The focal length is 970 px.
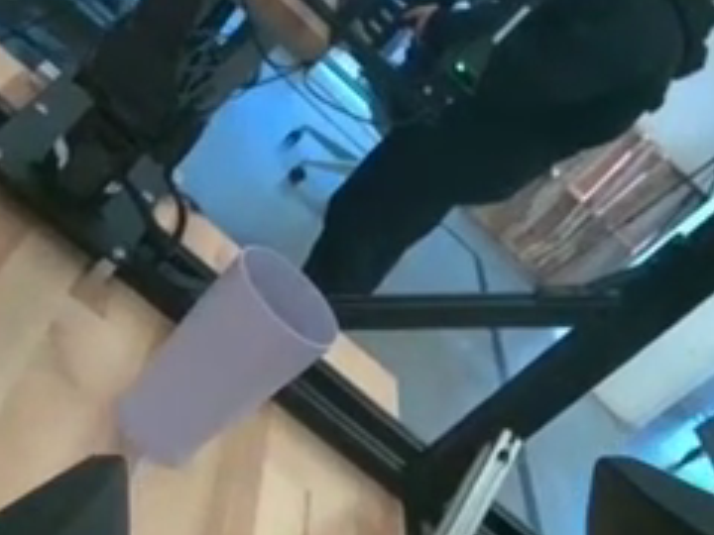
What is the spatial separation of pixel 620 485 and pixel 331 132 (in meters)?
3.60

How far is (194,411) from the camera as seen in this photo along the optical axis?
22.11 inches

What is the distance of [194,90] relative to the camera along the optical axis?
63.4 cm

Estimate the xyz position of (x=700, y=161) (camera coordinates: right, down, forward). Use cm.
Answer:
(166.5, -50.9, 484.7)

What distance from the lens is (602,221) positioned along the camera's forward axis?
523.8cm

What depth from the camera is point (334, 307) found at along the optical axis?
2.381ft

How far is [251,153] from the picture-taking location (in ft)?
11.37

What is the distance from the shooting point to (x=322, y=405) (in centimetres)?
75.9

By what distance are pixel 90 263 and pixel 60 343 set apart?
0.10 meters

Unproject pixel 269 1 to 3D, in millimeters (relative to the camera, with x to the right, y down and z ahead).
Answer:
(-178, -527, 1937)

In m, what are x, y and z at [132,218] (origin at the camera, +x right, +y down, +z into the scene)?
(-0.164, -0.035, 0.694)

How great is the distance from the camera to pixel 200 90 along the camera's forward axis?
63.7cm

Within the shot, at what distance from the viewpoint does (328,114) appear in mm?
3657

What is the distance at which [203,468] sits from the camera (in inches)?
24.07

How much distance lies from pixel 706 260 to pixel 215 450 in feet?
1.19

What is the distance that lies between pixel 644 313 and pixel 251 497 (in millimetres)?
309

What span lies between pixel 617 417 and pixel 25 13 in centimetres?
330.5
